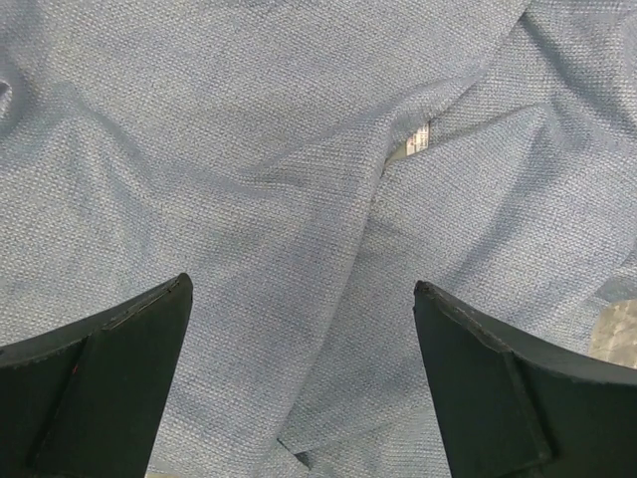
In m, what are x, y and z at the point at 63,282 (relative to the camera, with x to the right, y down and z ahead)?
(-0.175, 0.028, 0.265)

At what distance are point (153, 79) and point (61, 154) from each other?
0.263 ft

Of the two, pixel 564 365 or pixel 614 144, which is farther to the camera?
pixel 614 144

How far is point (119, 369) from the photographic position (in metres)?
0.097

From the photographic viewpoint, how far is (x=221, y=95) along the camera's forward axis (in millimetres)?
271

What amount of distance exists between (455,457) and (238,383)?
182mm

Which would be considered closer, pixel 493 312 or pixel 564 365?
pixel 564 365

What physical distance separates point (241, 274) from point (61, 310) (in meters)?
0.127

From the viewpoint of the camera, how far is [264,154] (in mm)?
281

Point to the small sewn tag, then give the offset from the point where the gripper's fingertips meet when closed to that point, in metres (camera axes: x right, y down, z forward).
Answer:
(418, 135), offset (0.084, -0.099, 0.149)

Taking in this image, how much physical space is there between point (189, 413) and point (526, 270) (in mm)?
250

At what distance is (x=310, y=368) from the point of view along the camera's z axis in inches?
10.25

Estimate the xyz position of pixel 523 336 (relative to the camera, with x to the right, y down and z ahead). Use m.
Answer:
(0.049, 0.023, 0.092)

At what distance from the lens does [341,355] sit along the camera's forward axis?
0.978 feet

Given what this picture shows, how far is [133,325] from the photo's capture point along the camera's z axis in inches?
4.10

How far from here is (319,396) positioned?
0.297 m

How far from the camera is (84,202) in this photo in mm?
263

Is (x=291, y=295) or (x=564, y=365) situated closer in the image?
(x=564, y=365)
